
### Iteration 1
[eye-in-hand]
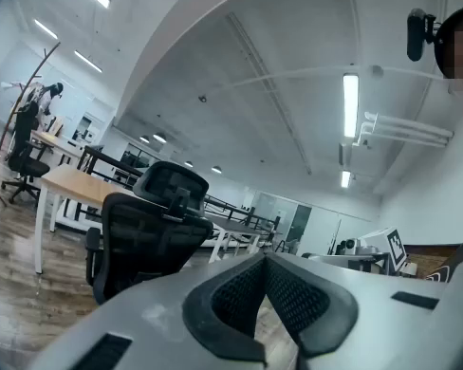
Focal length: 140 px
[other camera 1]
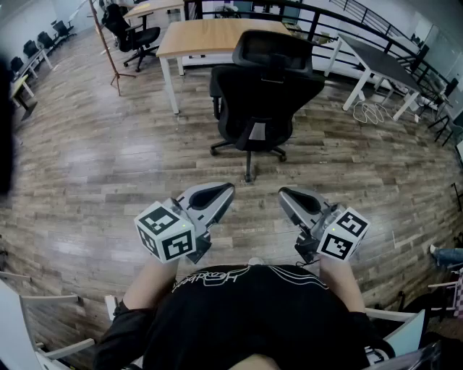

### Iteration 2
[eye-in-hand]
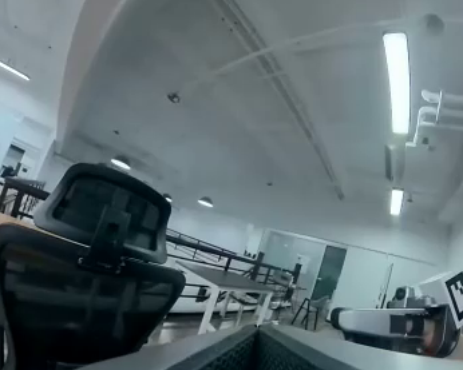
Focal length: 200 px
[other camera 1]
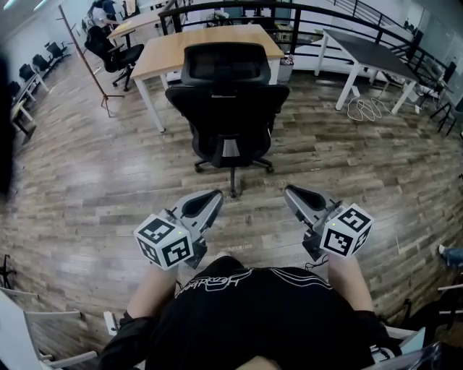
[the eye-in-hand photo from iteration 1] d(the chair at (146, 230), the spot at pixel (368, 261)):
74 centimeters
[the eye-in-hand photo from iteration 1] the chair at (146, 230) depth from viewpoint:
59 centimeters
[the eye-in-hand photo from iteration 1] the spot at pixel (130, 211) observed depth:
53 centimeters
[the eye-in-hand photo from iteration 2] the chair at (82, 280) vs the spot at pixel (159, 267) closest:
The chair at (82, 280)
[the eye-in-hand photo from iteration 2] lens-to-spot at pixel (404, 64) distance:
121 centimeters
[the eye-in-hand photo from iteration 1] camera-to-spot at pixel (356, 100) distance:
119 centimeters
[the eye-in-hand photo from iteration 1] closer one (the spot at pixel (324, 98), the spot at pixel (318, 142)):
The spot at pixel (324, 98)
